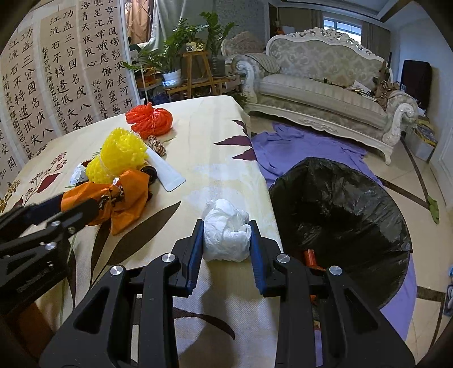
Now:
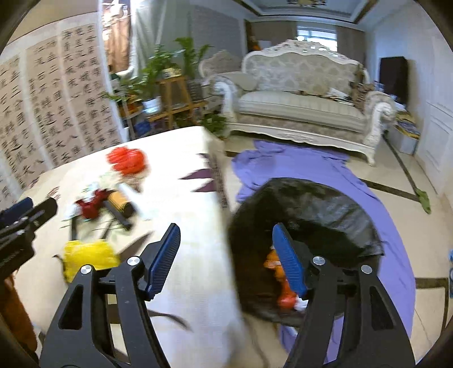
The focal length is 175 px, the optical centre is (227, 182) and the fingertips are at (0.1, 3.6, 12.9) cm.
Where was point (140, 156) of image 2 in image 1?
[165, 117]
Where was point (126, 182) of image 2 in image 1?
[147, 144]
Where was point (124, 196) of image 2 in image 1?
[146, 158]
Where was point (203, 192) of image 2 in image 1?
[243, 160]
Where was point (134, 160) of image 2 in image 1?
[159, 120]
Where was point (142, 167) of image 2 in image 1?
[167, 129]
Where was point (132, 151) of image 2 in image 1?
[156, 110]
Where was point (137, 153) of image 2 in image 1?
[162, 113]
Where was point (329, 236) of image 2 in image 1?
[360, 227]
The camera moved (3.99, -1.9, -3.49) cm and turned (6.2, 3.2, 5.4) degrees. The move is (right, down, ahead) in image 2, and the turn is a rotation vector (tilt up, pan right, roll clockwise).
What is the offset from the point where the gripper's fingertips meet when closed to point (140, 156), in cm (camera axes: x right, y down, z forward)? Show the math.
Match in image 1: (165, 117)
Lens distortion: too large to triangulate
Estimated depth ≈ 29.8 cm
Right of the camera ≈ -16.3 cm
Down from the camera ≈ -5.0 cm
From the fingertips = (right, down, depth) − fingertips = (-16.3, -5.0, 29.8) − (0.1, 3.6, 12.9) = (-16.4, -8.6, 16.9) cm
Is that point where the fingertips would close? no
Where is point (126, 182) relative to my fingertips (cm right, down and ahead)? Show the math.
Match in image 1: (147, 144)
Lens distortion: too large to triangulate
Estimated depth ≈ 29.1 cm
Right of the camera ≈ -19.0 cm
Down from the camera ≈ 0.0 cm
From the fingertips = (right, down, depth) − fingertips = (-19.0, 0.0, 29.1) − (0.1, 3.6, 12.9) = (-19.1, -3.6, 16.2) cm
Is that point where the fingertips would close? no
